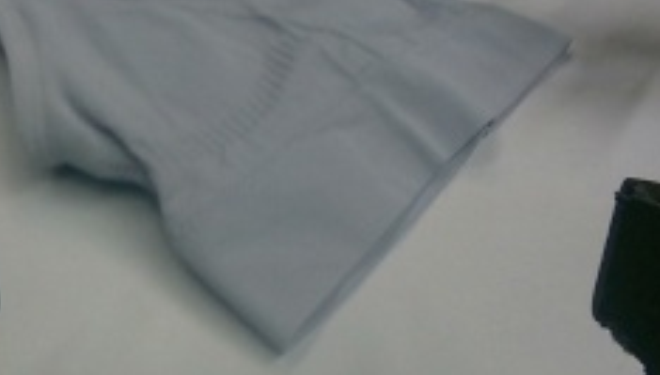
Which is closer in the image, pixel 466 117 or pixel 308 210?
pixel 308 210

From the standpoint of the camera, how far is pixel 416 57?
31.9cm

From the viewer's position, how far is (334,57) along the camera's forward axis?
0.985ft

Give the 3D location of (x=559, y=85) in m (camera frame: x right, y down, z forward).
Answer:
(0.132, -0.060, 0.380)

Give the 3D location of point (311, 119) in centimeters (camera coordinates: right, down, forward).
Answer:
(-0.9, -3.1, 27.8)

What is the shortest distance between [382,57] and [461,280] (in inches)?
4.63

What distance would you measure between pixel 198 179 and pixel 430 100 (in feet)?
0.427

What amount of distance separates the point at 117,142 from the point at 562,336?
0.613ft

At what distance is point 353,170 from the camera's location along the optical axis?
0.901 ft

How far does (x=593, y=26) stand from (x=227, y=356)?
0.358 metres

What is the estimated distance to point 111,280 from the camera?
22.6 centimetres

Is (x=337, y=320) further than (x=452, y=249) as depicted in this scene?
No

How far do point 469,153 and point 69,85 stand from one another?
0.641ft

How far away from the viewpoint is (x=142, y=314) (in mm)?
218

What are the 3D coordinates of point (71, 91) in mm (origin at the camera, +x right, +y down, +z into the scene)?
(-109, -41, 245)

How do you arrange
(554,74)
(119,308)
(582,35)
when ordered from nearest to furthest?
(119,308)
(554,74)
(582,35)

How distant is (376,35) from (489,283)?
16.9 cm

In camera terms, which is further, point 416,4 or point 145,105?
point 416,4

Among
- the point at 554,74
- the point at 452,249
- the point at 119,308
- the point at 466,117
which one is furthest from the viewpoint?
the point at 554,74

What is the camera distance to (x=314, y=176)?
0.262 metres

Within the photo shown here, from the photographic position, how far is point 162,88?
0.265 meters

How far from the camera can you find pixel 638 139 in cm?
35.0

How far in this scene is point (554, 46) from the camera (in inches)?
15.96
